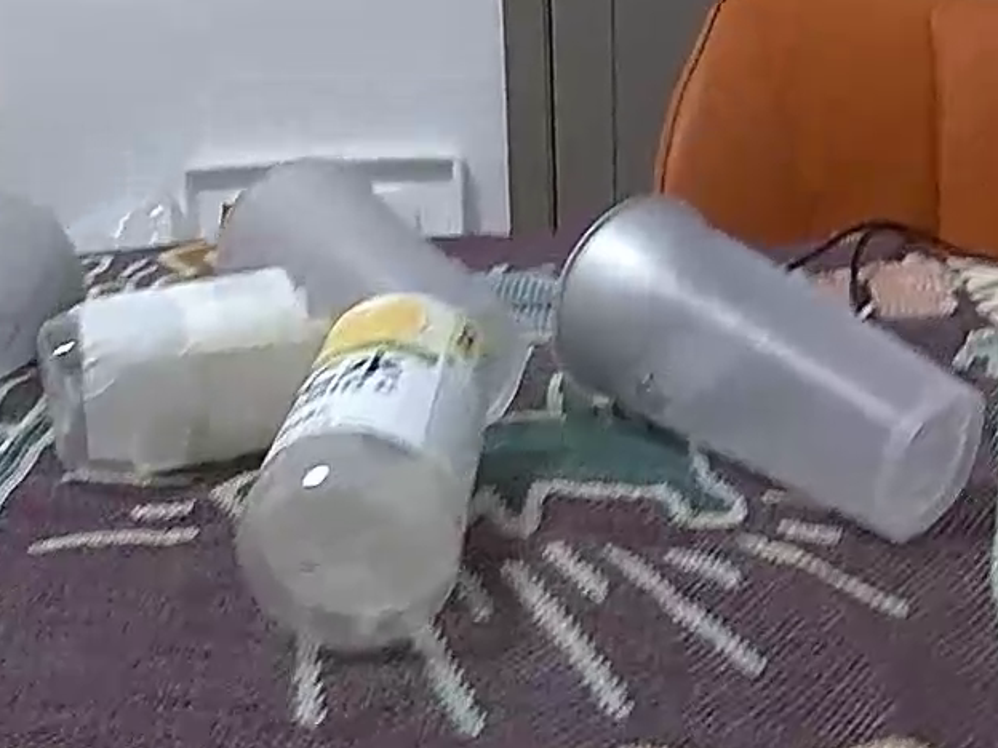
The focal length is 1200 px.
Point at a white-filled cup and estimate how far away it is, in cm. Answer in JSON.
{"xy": [175, 385], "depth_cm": 41.0}
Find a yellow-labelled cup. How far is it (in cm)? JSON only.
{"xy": [375, 465], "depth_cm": 31.6}
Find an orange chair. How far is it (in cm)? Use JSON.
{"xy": [950, 122], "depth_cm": 84.3}
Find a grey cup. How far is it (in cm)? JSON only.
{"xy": [766, 377], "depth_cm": 38.2}
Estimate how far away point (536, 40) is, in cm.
170.7
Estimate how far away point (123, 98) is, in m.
1.83
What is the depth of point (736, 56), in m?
0.82
